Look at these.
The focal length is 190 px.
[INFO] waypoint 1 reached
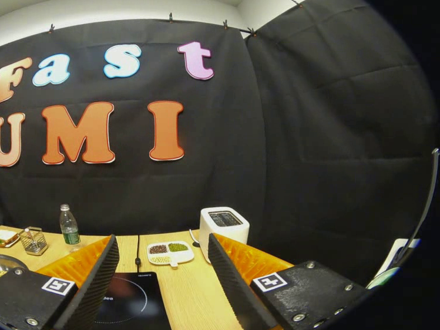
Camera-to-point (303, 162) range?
83.9 cm
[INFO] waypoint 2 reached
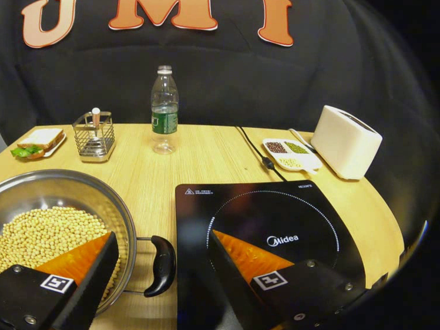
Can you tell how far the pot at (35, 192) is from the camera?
18.1 cm
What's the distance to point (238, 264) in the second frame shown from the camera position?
10.4 cm
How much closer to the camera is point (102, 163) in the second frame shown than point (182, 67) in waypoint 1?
45.6 cm
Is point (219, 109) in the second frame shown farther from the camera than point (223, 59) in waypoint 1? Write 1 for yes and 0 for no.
0
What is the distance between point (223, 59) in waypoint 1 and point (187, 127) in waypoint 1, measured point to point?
51.8 cm
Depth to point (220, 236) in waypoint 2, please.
14.2 cm
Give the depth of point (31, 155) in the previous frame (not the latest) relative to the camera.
52.2 cm
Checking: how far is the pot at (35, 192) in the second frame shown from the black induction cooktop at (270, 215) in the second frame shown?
35.2 cm
